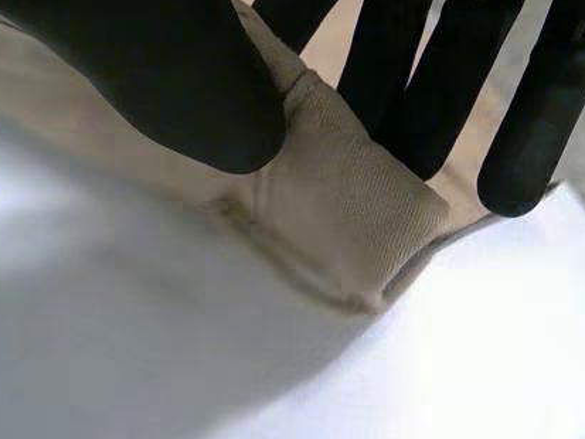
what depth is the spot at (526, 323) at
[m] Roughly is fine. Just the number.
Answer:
0.30
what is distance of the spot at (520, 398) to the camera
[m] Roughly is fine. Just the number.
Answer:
0.25
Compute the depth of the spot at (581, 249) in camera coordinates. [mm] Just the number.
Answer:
441
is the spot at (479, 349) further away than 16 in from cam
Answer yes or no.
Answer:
No
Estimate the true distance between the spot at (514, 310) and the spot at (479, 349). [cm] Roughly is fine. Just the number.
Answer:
6
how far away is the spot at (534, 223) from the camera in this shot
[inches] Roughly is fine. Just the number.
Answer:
16
